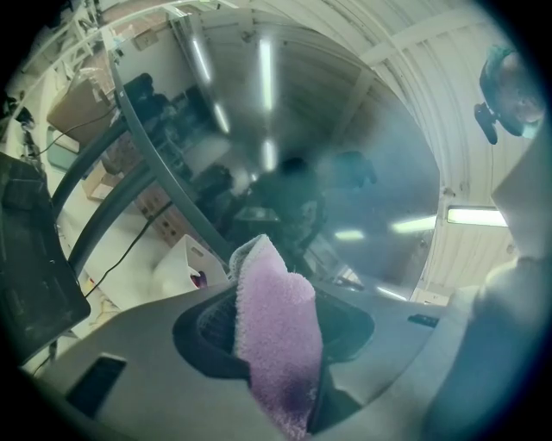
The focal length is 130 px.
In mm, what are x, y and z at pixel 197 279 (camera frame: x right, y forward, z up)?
(-386, 545, -307)

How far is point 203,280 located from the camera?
0.574m

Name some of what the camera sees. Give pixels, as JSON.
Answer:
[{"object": "glossy screen", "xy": [285, 130]}, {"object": "cloth", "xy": [276, 336]}]

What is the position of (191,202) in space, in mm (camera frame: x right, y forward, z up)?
(-84, 117, 14)

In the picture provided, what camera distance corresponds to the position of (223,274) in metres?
0.625

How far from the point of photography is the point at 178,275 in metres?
0.358

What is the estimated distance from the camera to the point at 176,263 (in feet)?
1.295

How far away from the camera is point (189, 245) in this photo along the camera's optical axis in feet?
1.929

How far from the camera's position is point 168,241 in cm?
80.9

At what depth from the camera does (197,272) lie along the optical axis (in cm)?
60.7

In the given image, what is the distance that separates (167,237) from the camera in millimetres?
808
